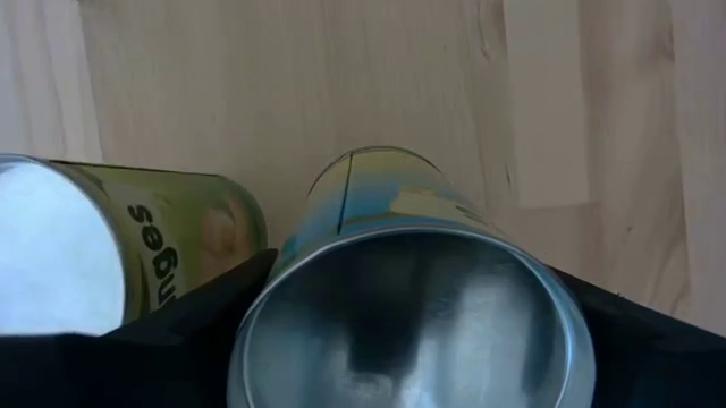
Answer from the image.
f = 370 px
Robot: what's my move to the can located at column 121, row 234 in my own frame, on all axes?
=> 0.074 meters to the left; 0.016 meters up; 0.009 meters back
